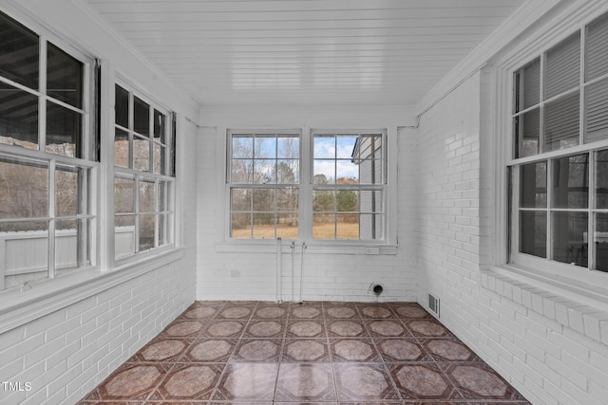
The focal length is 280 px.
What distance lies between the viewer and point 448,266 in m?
2.80

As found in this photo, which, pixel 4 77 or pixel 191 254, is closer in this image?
pixel 4 77

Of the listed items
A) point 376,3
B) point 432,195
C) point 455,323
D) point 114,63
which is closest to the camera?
point 376,3

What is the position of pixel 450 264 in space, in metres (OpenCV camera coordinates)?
(1.46, 0.62, 2.77)

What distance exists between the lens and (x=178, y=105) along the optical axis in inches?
122

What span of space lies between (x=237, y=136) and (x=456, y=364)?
3.40 metres

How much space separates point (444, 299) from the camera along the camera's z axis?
289 centimetres

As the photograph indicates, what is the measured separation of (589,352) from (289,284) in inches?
108

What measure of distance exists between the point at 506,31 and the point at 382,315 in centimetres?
282

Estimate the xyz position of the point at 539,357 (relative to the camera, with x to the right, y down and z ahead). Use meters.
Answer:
(1.48, 0.98, 1.75)

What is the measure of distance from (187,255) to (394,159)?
286 cm

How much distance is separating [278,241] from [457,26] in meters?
2.78

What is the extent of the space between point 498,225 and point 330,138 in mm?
2182

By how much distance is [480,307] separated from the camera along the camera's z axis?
2309 mm

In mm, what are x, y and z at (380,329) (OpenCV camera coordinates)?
(771, 1283, 2795)

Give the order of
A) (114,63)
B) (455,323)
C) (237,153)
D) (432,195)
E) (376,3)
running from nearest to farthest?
(376,3)
(114,63)
(455,323)
(432,195)
(237,153)

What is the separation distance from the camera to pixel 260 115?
3.62 meters

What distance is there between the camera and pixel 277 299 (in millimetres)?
3547

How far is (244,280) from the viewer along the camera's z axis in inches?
142

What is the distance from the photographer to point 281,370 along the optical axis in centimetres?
212

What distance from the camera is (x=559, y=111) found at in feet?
5.98

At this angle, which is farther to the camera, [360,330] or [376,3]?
[360,330]

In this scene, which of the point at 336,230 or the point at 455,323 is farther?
the point at 336,230
